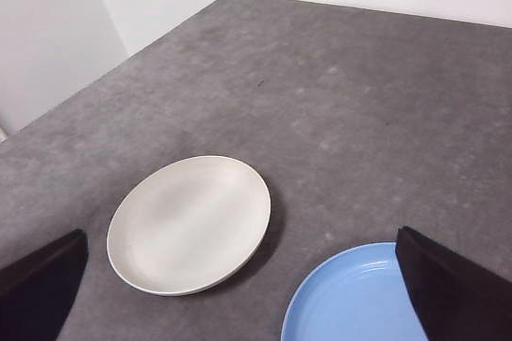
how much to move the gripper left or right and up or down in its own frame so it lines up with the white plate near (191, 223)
left by 2.4 in / down by 8.3 in
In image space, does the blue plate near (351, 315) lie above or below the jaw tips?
below
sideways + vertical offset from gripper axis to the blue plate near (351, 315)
right by 4.0 in / down by 8.7 in
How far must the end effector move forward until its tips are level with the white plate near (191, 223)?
13.4 in
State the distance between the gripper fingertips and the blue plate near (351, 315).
12.5 in
